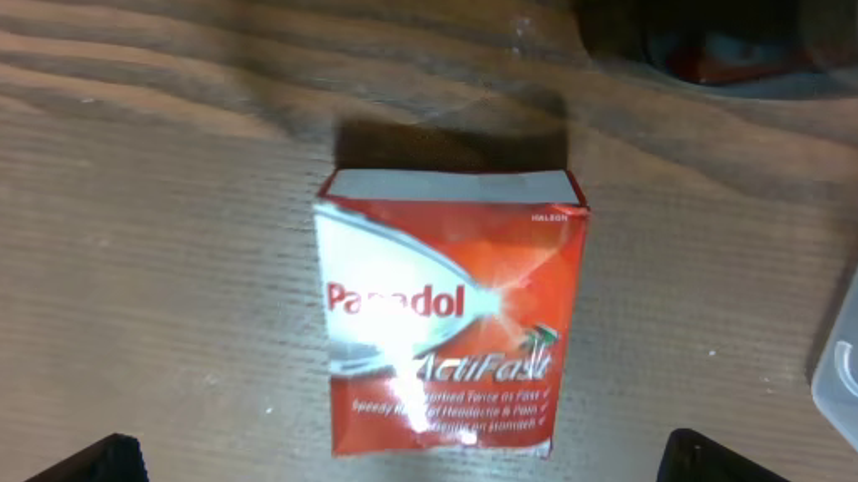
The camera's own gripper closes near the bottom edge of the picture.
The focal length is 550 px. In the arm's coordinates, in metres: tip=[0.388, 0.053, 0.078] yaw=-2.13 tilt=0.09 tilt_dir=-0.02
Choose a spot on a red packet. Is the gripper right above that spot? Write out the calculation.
Red packet: at (449, 248)
Spot straight below the gripper: (395, 318)
Error right in the picture ≈ 0.014 m
Error up in the picture ≈ 0.019 m
Picture right, in the arm's axes = (cos(yaw), sin(yaw)) = (cos(-2.13), sin(-2.13)) = (-0.531, -0.848)
Picture up, in the arm's axes = (-sin(yaw), cos(yaw)) = (0.848, -0.531)
Move = error right × picture right + error up × picture up = 0.014 × (-0.531, -0.848) + 0.019 × (0.848, -0.531) = (0.009, -0.022) m
Goal = tip + move = (0.388, 0.053) + (0.009, -0.022) = (0.397, 0.031) m
Distance to move = √(0.009² + (-0.022)²) = 0.024 m
Lined up (within 0.02 m)? 0.024 ≥ 0.02, so no
